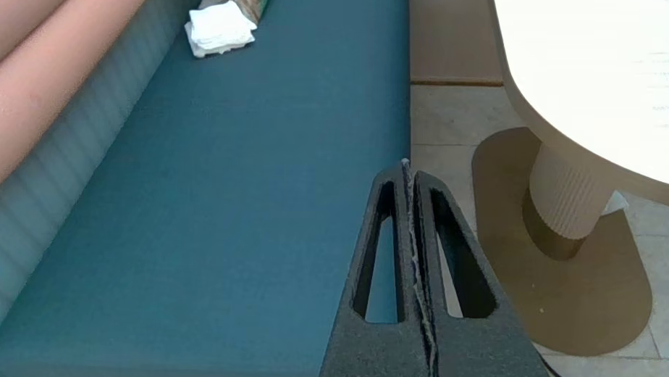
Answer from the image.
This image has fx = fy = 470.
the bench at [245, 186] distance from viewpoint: 31 inches
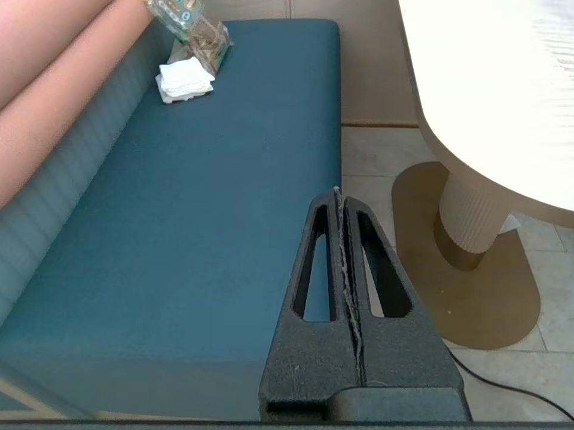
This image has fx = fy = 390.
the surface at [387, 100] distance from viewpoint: 67 inches
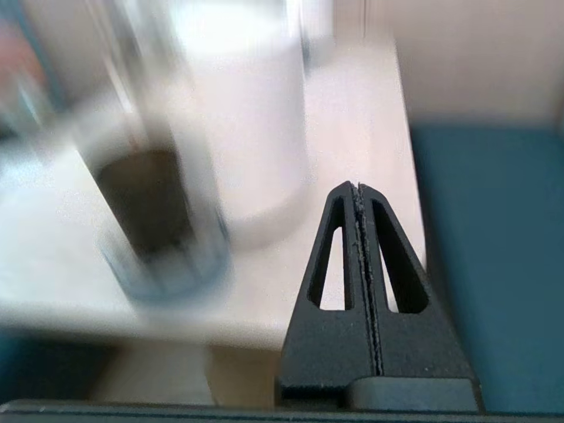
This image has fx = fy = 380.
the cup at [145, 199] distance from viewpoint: 13 inches
